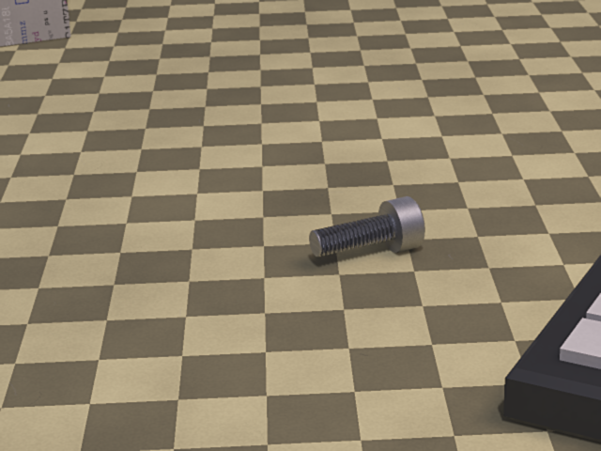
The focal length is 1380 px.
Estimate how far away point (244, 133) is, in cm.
49.5
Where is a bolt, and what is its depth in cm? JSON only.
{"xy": [386, 227], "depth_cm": 39.4}
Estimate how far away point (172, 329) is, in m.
0.363
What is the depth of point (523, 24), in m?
0.607
